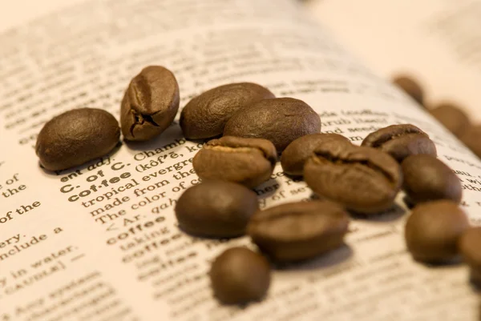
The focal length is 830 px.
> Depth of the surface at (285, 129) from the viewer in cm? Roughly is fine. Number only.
11
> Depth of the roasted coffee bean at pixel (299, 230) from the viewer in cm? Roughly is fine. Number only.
9
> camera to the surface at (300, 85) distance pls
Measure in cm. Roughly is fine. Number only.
13
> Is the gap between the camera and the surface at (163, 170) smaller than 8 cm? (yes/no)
no
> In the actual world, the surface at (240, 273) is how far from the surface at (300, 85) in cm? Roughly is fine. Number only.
5
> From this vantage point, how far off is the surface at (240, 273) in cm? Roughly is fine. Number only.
9
